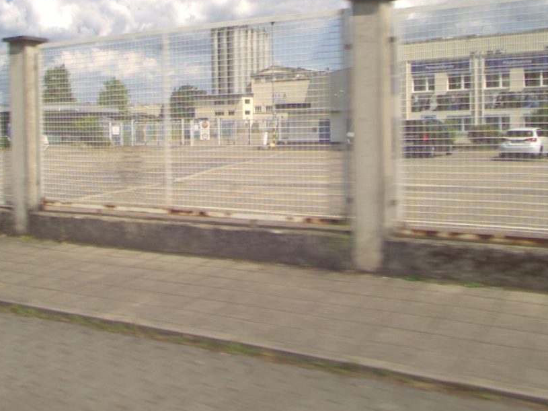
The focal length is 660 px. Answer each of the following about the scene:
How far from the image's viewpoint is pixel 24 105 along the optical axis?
307 inches

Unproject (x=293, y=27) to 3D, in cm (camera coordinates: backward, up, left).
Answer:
(-610, 160, -18)

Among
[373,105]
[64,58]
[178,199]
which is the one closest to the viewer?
[373,105]

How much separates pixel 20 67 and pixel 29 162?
44.4 inches

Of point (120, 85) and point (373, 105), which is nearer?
point (373, 105)

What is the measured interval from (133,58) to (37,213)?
230 cm

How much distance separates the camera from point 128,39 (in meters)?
7.07

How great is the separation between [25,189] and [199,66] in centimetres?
290

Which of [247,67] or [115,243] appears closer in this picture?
[247,67]

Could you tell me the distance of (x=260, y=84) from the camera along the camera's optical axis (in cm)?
637

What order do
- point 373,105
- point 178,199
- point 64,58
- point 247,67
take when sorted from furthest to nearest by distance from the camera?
point 64,58
point 178,199
point 247,67
point 373,105

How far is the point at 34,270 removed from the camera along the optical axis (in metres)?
6.45

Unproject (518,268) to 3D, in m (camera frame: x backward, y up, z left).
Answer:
(-5.35, -0.46, -1.88)

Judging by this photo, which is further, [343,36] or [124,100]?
[124,100]

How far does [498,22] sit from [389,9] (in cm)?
92

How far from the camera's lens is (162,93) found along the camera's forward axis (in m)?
6.95

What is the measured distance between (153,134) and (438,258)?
3.21 meters

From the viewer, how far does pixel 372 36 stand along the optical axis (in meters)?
5.73

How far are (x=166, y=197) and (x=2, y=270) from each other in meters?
1.79

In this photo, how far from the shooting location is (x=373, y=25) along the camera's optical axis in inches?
224

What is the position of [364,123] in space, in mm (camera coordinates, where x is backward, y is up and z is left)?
(-5828, 697, -787)

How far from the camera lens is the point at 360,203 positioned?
591cm

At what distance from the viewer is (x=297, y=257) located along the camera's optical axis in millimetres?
6237
